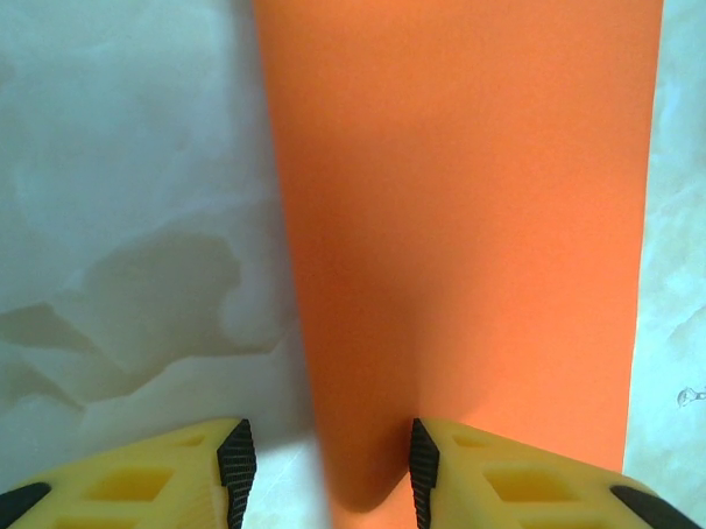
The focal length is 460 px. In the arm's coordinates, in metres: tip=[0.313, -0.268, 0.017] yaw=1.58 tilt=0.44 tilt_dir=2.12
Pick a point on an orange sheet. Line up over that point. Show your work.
Orange sheet: at (461, 127)
Going straight down, the gripper lands at: (323, 429)
Gap right in the image ≈ 0.028 m
Gap up in the image ≈ 0.062 m
Image right, in the arm's axes = (cos(yaw), sin(yaw)) = (cos(1.58), sin(1.58)) = (-0.009, 1.000)
Image up, in the arm's axes = (-sin(yaw), cos(yaw)) = (-1.000, -0.009)
Move = gap right * image right + gap up * image up = 0.028 * (-0.009, 1.000) + 0.062 * (-1.000, -0.009) = (-0.062, 0.027) m
Goal = tip + move = (0.313, -0.268) + (-0.062, 0.027) = (0.251, -0.241) m
Distance to move = sqrt((-0.062)^2 + 0.027^2) = 0.068 m
Lined up to begin with (within 0.02 m)? 0.068 >= 0.02, so no
